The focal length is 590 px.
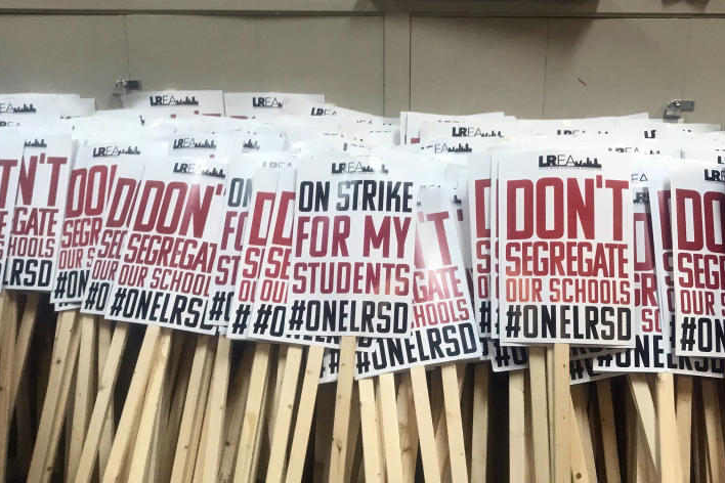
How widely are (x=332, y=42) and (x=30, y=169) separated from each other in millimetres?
1061

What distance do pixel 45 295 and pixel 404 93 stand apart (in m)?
1.35

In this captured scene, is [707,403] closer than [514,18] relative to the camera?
Yes

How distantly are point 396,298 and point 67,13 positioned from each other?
1.75m

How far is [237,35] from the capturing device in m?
2.20

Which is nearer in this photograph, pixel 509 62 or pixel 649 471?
pixel 649 471

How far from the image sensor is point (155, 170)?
156 centimetres

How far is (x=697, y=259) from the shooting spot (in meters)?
1.30

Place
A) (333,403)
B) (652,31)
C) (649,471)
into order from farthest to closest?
(652,31) > (333,403) > (649,471)

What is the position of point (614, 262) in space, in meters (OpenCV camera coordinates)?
(0.57, 0.05, 1.29)

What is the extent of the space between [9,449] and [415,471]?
4.94ft

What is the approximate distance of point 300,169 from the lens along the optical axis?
145 cm

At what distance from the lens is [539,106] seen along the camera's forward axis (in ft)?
6.92

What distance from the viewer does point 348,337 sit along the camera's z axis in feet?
4.51

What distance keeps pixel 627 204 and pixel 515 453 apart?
2.06ft

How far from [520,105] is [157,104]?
1.32 metres

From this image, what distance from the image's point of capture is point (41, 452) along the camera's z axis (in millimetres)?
1650

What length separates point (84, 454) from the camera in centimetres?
152

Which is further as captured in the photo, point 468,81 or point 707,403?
point 468,81

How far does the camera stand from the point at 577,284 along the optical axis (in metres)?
1.29

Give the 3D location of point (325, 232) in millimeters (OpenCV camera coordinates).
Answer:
(-87, -20, 1407)

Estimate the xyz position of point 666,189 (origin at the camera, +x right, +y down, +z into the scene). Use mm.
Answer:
(708, -120, 1335)

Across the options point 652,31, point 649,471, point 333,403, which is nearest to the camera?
point 649,471
